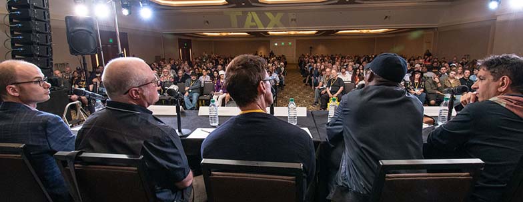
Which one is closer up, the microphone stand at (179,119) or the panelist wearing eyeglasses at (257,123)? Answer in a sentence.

It's the panelist wearing eyeglasses.

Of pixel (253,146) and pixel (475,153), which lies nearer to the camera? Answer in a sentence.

Pixel (253,146) is nearer.

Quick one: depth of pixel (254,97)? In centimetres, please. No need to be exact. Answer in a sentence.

Pixel (254,97) sits about 114 centimeters away.

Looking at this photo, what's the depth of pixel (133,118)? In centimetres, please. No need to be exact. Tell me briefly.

About 117 centimeters from the camera.

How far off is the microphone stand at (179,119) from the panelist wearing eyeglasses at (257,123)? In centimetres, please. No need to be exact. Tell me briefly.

Looks like 78 centimeters.

